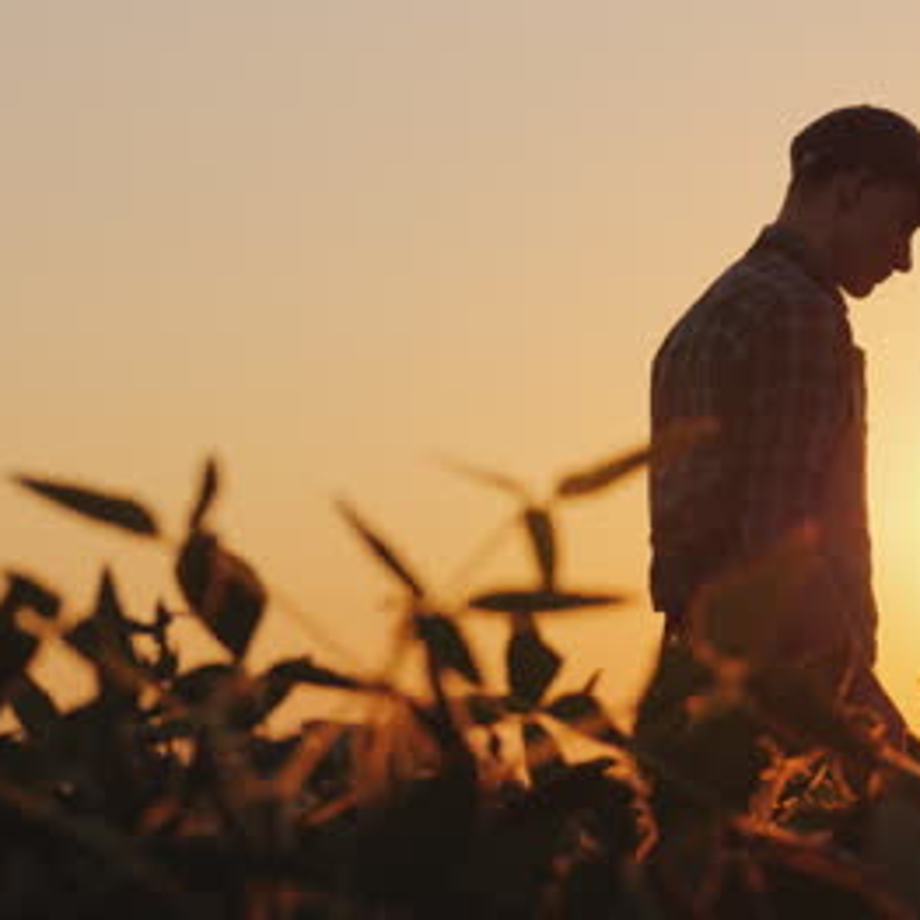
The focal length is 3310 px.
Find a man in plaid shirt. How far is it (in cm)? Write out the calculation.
Pixel: (792, 400)
Edge pixels: (778, 659), (855, 106)
Span in pixels = √((855 − 778)² + (659 − 106)²) = 558 px
True span ≈ 77.6 cm
Depth = focal length × true span / span in pixels = 3310 × 77.6 / 558 = 460.3 cm
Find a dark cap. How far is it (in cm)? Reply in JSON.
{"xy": [883, 159], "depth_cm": 499.1}
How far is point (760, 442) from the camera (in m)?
4.549
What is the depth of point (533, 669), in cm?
225.2
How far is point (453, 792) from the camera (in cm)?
212.0
